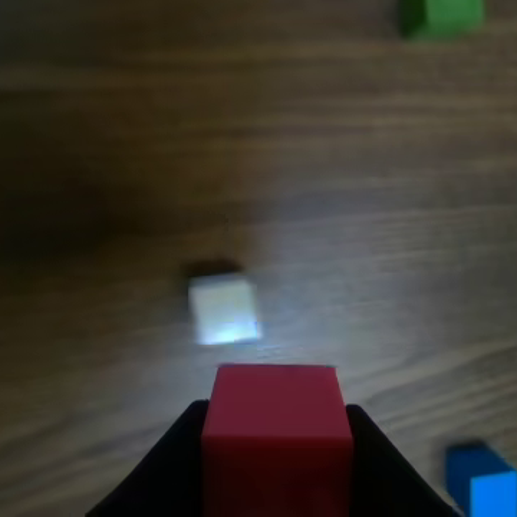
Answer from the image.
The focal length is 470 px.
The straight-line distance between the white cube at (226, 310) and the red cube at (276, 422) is 133mm.
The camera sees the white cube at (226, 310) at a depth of 211mm.
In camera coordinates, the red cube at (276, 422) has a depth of 80mm.
